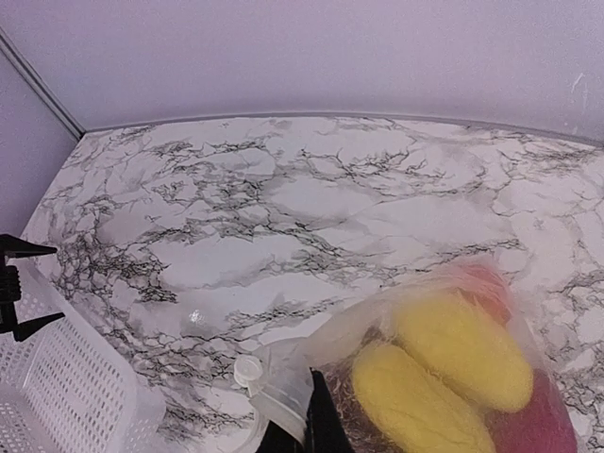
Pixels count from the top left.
Input: Say the depth of pixel (x=165, y=262). Give it in metres.
Output: 0.413
Input: Is pixel (x=216, y=75) in front of pixel (x=389, y=176), as seen from the camera? Answer yes or no.
Output: No
Input: Depth to pixel (x=165, y=295), please. Give it in metres.
Output: 0.385
Input: Is pixel (x=367, y=201) at less than 0.2 metres from the camera? Answer yes or no.
Output: No
Input: Quick one: depth of pixel (x=213, y=173), in metres?
Output: 0.477
